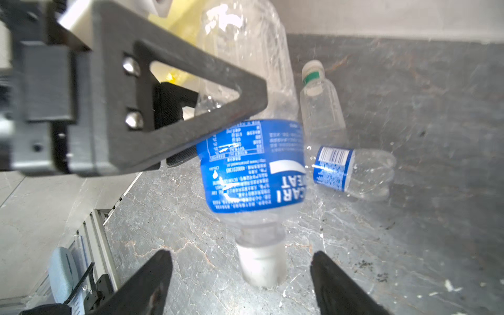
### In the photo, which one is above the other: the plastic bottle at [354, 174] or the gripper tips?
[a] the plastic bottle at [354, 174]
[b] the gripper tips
a

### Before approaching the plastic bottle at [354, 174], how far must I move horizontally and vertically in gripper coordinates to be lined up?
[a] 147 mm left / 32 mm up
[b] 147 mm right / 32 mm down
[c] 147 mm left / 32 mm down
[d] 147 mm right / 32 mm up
b

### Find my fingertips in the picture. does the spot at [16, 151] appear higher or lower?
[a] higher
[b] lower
a

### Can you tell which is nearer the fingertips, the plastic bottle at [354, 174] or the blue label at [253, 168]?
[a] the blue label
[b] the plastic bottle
a

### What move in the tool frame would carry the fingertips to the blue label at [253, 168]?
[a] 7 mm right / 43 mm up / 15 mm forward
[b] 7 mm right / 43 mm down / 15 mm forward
a

